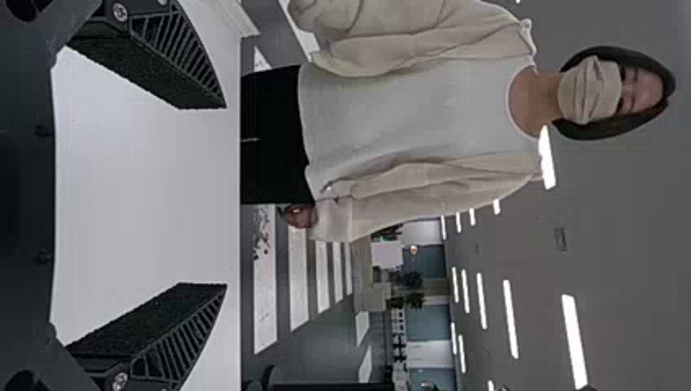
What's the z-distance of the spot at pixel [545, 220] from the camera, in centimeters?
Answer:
about 420.2 cm
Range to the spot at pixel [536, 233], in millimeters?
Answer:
about 4469 mm
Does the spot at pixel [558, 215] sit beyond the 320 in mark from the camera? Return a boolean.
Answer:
false
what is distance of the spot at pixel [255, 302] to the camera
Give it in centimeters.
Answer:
about 240.0 cm
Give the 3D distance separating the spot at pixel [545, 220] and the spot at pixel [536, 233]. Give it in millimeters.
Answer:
about 329 mm
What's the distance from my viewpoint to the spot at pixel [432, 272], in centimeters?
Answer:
about 1395.4 cm
